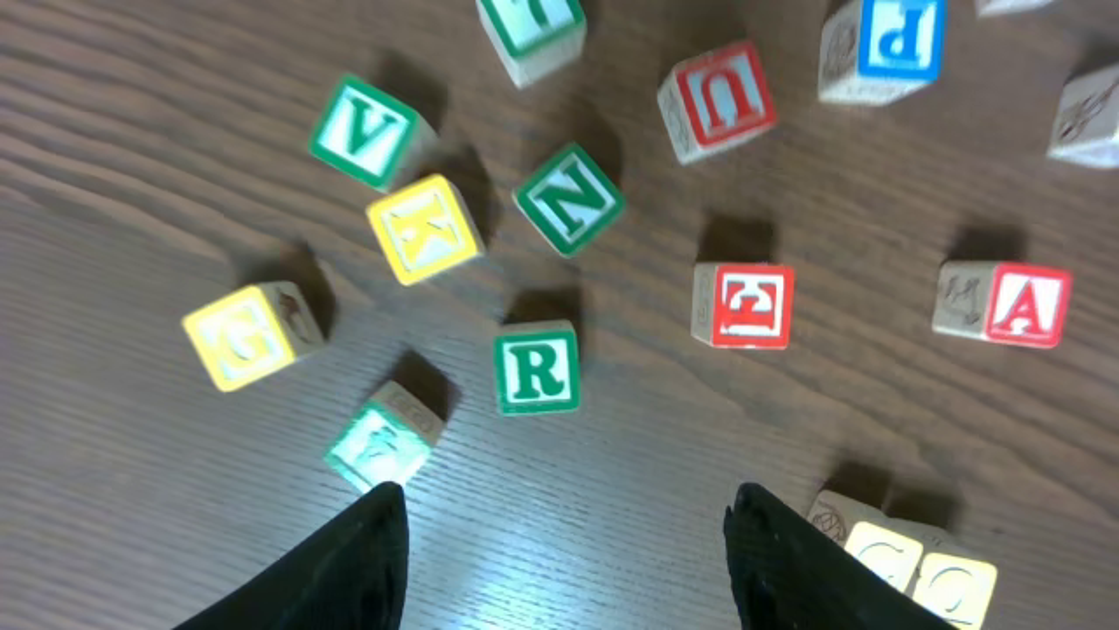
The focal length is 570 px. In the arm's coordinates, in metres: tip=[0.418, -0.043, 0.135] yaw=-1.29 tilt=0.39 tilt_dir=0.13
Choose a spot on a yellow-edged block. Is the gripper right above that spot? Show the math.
Yellow-edged block: at (422, 221)
Where the gripper would land: (542, 388)
Error right in the picture ≈ -0.042 m
Error up in the picture ≈ 0.059 m
Picture right, in the arm's axes = (cos(yaw), sin(yaw)) = (cos(-1.29), sin(-1.29)) = (0.277, -0.961)
Picture up, in the arm's axes = (-sin(yaw), cos(yaw)) = (0.961, 0.277)
Move = error right × picture right + error up × picture up = -0.042 × (0.277, -0.961) + 0.059 × (0.961, 0.277) = (0.045, 0.057) m
Goal = tip + move = (0.418, -0.043) + (0.045, 0.057) = (0.463, 0.014) m
Distance to move = √(0.045² + 0.057²) = 0.073 m
Lined up (within 0.02 m)? 0.073 ≥ 0.02, so no
